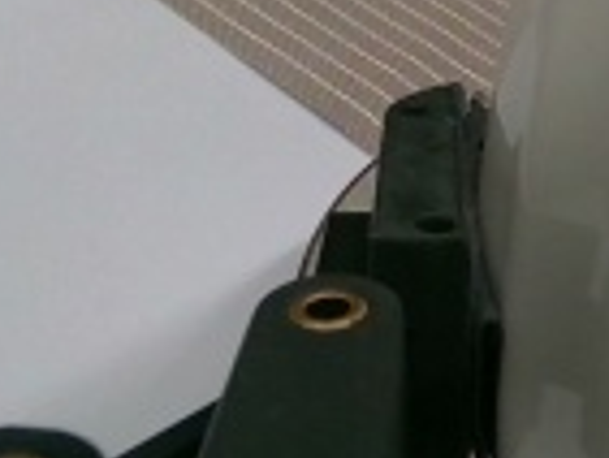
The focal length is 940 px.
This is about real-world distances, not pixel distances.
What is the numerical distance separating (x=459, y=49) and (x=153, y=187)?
0.14 metres

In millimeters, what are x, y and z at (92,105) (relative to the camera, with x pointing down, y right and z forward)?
(-40, -67, 309)

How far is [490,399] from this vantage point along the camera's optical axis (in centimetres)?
8.3

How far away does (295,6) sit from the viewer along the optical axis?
361mm

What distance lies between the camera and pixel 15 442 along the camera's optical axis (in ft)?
0.22

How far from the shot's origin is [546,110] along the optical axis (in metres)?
0.07

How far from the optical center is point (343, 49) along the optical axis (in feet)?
1.13

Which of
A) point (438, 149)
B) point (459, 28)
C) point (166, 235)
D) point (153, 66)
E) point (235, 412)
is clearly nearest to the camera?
point (235, 412)

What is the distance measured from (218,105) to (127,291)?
8.1cm

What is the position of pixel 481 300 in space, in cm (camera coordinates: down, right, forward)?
(0.6, 1.6, 8.3)

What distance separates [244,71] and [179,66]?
0.02 metres

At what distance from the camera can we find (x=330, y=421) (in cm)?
6.3

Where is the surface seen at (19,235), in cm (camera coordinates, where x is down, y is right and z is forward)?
(0.1, -7.6, 27.0)

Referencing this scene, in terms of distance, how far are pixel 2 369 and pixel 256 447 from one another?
0.19m

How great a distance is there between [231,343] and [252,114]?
9.2cm

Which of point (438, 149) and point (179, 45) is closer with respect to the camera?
point (438, 149)

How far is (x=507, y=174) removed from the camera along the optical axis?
0.263ft

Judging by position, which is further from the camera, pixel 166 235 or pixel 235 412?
pixel 166 235

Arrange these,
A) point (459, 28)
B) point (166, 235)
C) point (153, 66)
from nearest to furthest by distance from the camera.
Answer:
point (166, 235), point (153, 66), point (459, 28)

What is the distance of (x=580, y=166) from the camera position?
72mm

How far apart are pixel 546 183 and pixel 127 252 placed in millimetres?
207

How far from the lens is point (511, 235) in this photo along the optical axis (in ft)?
0.26

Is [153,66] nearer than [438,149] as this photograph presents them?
No
